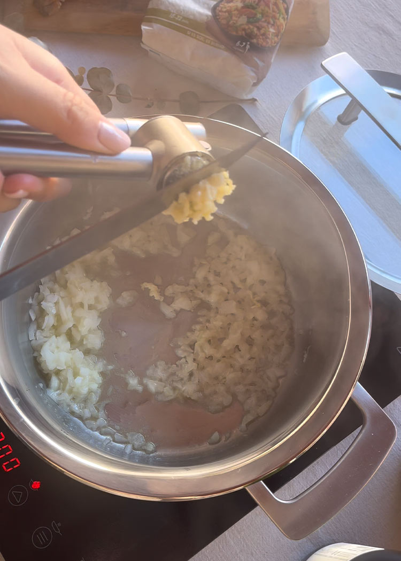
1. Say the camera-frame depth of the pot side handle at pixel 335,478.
35.2cm
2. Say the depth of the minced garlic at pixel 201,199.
33.6cm
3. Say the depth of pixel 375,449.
35.8cm
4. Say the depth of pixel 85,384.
40.9cm
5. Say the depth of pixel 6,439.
39.1cm
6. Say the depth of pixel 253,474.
33.0cm
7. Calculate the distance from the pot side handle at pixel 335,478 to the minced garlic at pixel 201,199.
19.2cm
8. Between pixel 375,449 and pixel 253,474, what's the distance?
8.5cm
